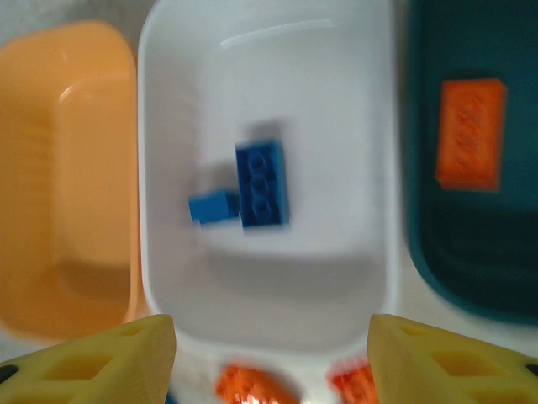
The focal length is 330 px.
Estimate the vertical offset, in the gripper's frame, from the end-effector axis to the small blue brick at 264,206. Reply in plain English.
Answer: The gripper should go 33 millimetres down.
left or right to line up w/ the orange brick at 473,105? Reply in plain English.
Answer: Right, that's it.
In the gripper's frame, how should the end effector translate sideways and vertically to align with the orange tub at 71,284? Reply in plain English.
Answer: Move 197 millimetres left and 140 millimetres down.
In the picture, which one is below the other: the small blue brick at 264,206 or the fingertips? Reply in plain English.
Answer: In the picture, the fingertips are below the small blue brick at 264,206.
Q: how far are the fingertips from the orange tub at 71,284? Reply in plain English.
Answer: Roughly 309 millimetres.
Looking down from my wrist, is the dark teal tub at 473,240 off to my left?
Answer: no
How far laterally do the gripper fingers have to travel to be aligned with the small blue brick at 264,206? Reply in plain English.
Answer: 3 millimetres left, more or less.
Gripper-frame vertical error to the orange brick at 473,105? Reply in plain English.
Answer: 39 millimetres up in the wrist view.
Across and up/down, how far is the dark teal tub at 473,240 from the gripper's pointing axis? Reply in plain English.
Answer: Shift 134 millimetres right and 42 millimetres down.
